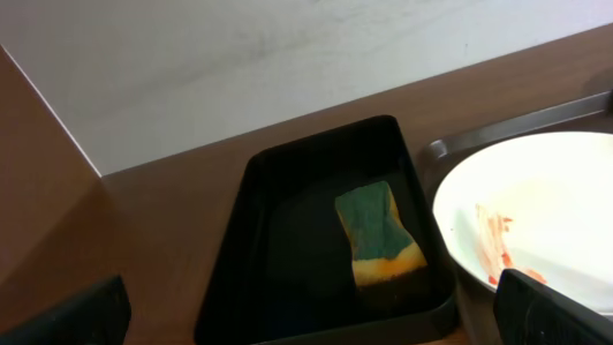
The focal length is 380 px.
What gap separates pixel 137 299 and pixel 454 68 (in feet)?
1.752

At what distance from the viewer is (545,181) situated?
0.322m

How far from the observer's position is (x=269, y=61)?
588 millimetres

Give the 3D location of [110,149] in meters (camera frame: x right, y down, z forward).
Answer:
(-0.365, -0.043, 0.700)

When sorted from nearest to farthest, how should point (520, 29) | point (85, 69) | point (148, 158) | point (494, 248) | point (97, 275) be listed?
point (494, 248)
point (97, 275)
point (520, 29)
point (85, 69)
point (148, 158)

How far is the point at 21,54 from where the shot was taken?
61.0 cm

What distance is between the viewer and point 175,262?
42.5cm

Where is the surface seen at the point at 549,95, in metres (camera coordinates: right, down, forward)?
(0.288, -0.092, 0.431)

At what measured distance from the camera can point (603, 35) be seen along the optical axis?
0.499 meters

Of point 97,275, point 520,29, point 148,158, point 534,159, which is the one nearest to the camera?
point 534,159

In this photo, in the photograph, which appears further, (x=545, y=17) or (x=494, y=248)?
(x=545, y=17)

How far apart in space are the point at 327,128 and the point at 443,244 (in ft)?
1.088

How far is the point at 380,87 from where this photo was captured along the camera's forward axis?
0.600 metres

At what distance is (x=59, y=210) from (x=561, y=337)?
732mm

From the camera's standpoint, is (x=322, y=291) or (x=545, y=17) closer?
(x=322, y=291)

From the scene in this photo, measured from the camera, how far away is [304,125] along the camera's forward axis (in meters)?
0.604

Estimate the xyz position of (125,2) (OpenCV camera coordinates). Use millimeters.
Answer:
(-271, -253, 553)

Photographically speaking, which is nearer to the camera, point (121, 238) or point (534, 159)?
point (534, 159)

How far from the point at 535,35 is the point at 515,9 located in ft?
0.171

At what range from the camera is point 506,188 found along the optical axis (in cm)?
33.2

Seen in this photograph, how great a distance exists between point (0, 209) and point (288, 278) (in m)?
0.476

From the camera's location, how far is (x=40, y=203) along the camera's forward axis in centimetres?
60.9

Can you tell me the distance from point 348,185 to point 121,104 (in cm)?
44.8
